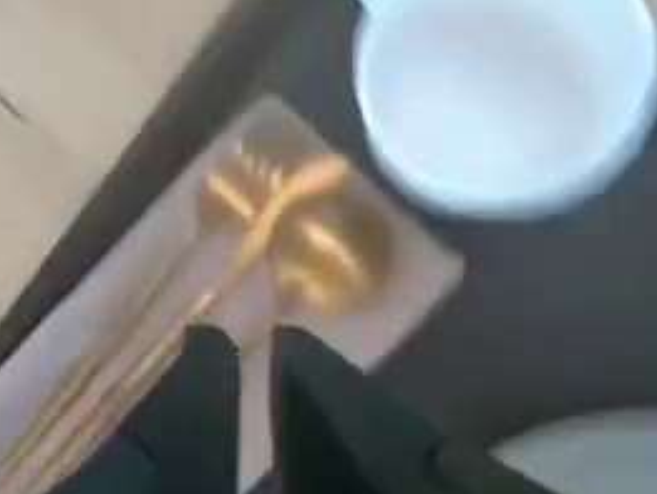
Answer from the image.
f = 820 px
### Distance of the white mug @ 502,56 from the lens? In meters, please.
0.268 m.

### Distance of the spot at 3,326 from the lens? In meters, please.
0.348 m.

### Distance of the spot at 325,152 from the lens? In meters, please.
0.347 m.

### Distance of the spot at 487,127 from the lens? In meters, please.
0.267 m.

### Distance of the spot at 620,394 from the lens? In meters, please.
0.345 m.

